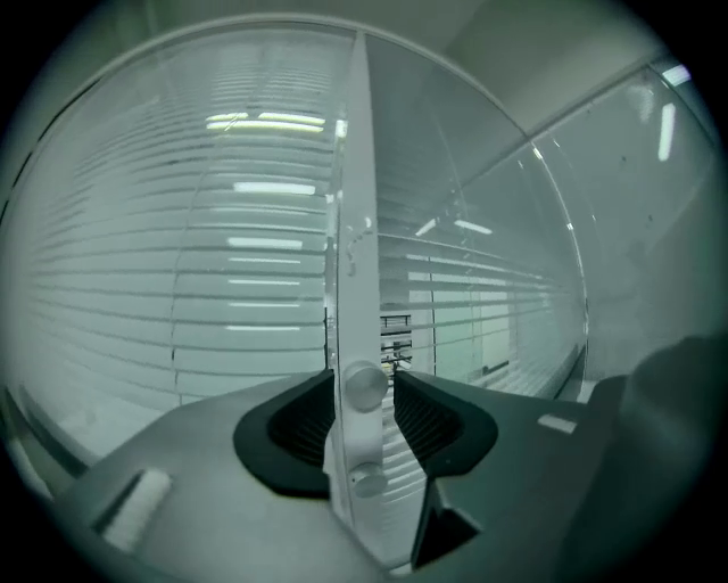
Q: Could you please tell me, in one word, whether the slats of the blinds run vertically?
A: Horizontally
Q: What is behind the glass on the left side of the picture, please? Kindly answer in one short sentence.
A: It is a set of window blinds.
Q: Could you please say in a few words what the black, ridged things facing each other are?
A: The gripper's finger pads
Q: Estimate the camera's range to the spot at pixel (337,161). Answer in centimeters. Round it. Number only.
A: 15
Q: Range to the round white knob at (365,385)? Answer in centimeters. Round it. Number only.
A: 11
